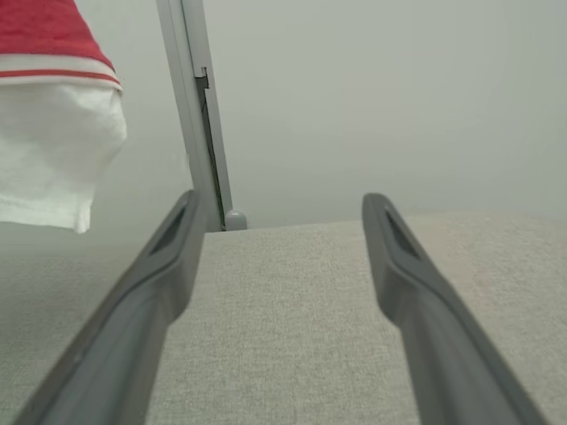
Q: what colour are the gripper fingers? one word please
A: grey
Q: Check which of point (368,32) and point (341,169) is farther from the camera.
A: Point (341,169)
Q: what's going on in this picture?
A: a gripper's two grey fingers reach out over a plain speckled surface, with a pale wall behind and some hanging fabric at the upper left.
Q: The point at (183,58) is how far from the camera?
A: 598mm
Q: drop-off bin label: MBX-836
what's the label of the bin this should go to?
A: it should go to the bin labelled MBX-836.
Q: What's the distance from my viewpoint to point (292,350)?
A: 265mm
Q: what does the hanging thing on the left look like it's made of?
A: it looks like it's made of fabric.
